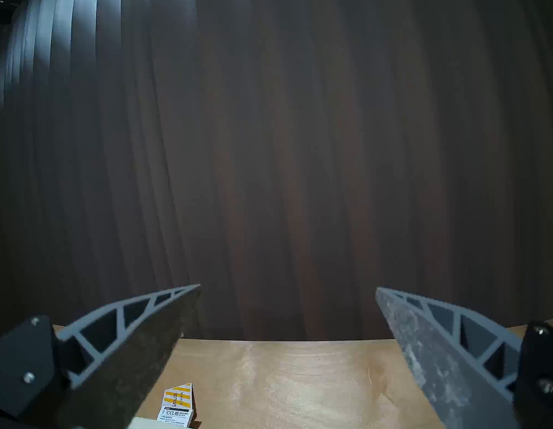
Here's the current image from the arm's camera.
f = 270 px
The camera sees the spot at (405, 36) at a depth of 748 millimeters.
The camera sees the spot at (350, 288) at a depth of 920 millimeters.
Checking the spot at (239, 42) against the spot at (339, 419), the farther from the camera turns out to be the spot at (239, 42).
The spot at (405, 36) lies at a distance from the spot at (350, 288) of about 848 millimeters.
